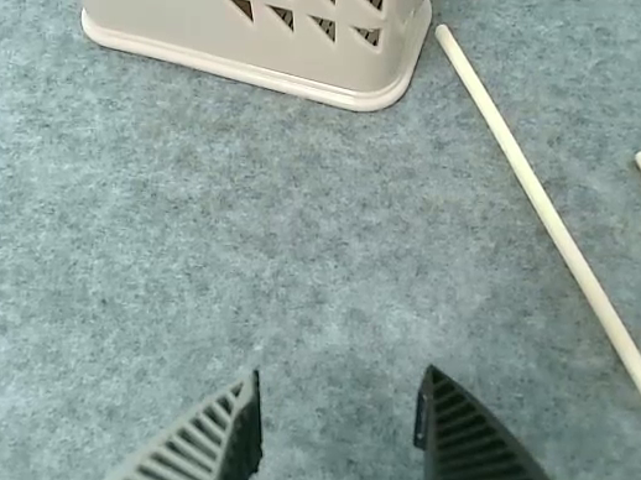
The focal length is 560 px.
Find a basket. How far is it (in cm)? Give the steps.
Position in the image: (301, 64)
Edges: (134, 53), (418, 53)
Span in pixels = 418 - 134 = 284 px
Real span: about 12.1 cm
Distance = focal length * real span / span in pixels = 560 * 12.1 / 284 = 23.9 cm
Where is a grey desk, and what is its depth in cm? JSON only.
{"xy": [115, 244], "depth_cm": 20.9}
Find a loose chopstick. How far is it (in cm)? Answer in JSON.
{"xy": [571, 256], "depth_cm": 20.0}
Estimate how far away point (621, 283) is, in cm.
19.8
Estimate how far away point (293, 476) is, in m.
0.176
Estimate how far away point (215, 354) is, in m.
0.192
